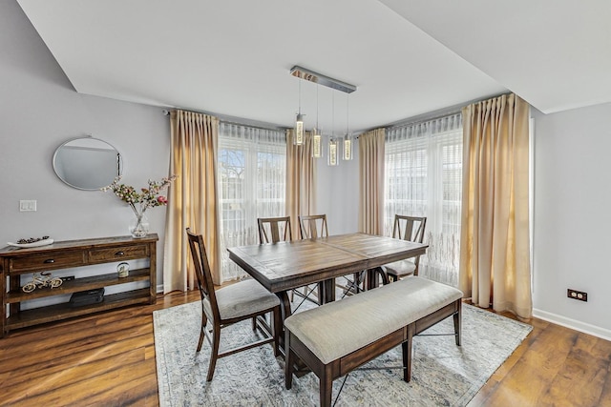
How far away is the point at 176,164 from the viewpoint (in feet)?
10.8

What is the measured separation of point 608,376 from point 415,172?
100 inches

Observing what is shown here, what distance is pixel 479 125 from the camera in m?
2.86

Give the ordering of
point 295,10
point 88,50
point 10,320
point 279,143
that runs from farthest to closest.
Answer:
point 279,143 → point 10,320 → point 88,50 → point 295,10

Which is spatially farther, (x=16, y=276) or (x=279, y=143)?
(x=279, y=143)

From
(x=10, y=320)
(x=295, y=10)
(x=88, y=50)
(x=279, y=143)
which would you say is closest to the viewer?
(x=295, y=10)

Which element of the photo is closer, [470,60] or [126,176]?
[470,60]

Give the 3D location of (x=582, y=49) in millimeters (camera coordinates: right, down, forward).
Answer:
(1595, -890, 1447)

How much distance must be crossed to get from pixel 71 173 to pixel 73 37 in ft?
5.32

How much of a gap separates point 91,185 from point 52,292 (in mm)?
1155

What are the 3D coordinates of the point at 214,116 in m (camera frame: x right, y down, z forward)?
(-1.26, -1.20, 3.48)

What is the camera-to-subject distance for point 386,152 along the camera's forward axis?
401cm

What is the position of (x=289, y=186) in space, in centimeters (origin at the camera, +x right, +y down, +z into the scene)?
(-26, -28, 415)

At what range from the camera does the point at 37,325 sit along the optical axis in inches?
97.5

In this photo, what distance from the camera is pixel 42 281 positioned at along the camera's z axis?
252 cm

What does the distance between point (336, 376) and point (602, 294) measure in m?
2.68

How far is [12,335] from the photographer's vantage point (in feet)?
7.55

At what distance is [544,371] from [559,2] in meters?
2.31

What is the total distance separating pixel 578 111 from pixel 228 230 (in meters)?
4.13

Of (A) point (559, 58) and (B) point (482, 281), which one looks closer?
(A) point (559, 58)

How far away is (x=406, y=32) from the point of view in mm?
1662

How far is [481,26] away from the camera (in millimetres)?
1272

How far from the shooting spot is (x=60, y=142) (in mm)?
2721
